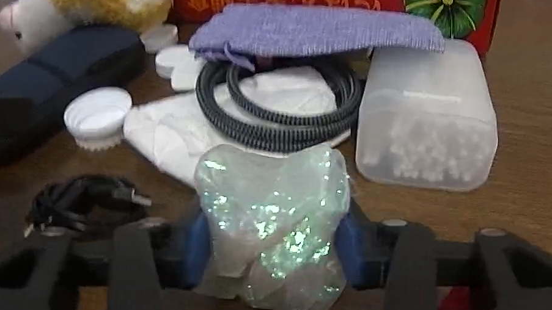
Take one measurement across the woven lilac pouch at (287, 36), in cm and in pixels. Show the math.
True size ≈ 14.0 cm
Opposite edges: (192, 36), (442, 36)
Apparent size = 442 - 192 = 250 px
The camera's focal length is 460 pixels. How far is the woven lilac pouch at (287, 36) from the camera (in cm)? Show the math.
Distance from the camera = focal length * true size / apparent size = 460 * 14.0 / 250 = 25.8 cm
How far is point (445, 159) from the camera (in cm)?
19.5
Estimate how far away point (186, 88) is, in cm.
27.5
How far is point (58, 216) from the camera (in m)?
0.178
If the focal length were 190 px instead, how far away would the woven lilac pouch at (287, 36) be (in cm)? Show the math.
Distance from the camera = focal length * true size / apparent size = 190 * 14.0 / 250 = 10.6 cm
